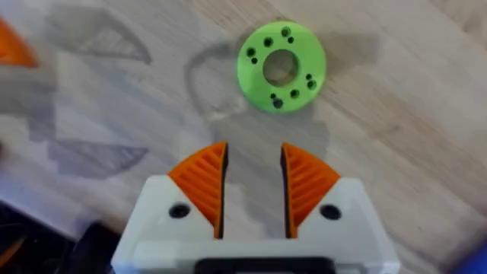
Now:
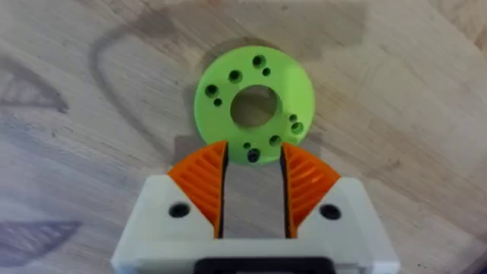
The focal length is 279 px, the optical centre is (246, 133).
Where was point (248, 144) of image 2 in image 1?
[274, 95]
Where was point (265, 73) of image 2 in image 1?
[289, 41]
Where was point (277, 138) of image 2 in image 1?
[296, 92]
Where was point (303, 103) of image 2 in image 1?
[317, 66]
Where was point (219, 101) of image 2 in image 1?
[255, 60]
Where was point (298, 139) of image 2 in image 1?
[312, 94]
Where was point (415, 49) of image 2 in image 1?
[411, 31]
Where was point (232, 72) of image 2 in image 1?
[266, 39]
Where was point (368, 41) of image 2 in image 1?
[372, 24]
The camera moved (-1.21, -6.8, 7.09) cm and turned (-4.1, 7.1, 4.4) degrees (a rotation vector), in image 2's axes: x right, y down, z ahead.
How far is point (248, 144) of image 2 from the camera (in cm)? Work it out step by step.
Same point in image 1: (274, 95)
Lens distortion: small
Without the rotation = (274, 95) rotated by (4.1, -7.1, -4.4) degrees = (236, 74)
Disparity in y = 74 - 144 = -70 px
Pixels from centre = 74 - 133 = -59 px
Depth = (focal length · move down - pixels from centre · move ahead) / disparity = (279 · (-6.8) - (-59) · 7.09) / (-70) = (-1897.2 - (-418.31)) / (-70) = -1478.89 / (-70) = 21.1 cm
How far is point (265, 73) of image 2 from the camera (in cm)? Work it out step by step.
Same point in image 1: (289, 41)
Lens distortion: small
Without the rotation = (289, 41) rotated by (4.1, -7.1, -4.4) degrees = (247, 18)
Disparity in y = 18 - 73 = -55 px
Pixels from centre = 18 - 133 = -115 px
Depth = (focal length · move down - pixels from centre · move ahead) / disparity = (279 · (-6.8) - (-115) · 7.09) / (-55) = (-1897.2 - (-815.35)) / (-55) = -1081.85 / (-55) = 19.7 cm
